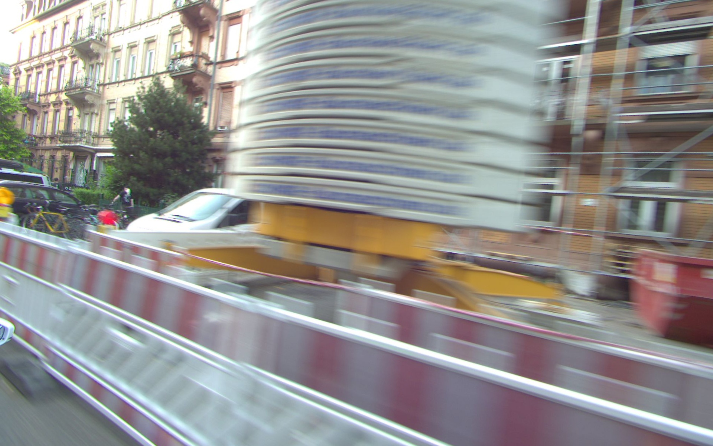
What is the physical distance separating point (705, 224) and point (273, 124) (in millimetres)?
11313

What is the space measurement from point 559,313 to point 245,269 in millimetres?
5227

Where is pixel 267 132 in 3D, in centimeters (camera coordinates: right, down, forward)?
(-95, -101, 385)

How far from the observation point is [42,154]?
104 feet

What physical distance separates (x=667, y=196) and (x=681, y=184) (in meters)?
1.40

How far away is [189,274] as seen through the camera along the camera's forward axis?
6.23 meters

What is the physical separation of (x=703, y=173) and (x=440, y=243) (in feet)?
33.0

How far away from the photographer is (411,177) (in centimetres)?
324

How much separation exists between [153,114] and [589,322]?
17944mm

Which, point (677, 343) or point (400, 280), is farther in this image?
point (677, 343)

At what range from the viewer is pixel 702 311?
5882 mm

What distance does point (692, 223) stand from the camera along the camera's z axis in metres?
9.52

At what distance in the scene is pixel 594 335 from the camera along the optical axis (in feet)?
18.9

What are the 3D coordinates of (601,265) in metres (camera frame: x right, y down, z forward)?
(6.95, 0.89, 10.45)

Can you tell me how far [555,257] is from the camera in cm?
1107

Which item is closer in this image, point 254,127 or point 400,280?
point 254,127

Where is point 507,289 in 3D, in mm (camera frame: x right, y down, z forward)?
(2494, 902, 6123)

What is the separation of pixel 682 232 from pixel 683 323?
15.7 ft

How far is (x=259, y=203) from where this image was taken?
397 centimetres

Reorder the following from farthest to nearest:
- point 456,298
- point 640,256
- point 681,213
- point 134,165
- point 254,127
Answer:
point 134,165, point 681,213, point 640,256, point 254,127, point 456,298

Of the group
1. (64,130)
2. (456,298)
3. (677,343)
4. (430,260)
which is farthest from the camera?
(64,130)

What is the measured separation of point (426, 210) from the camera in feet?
10.6

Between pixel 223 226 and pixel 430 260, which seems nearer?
pixel 430 260
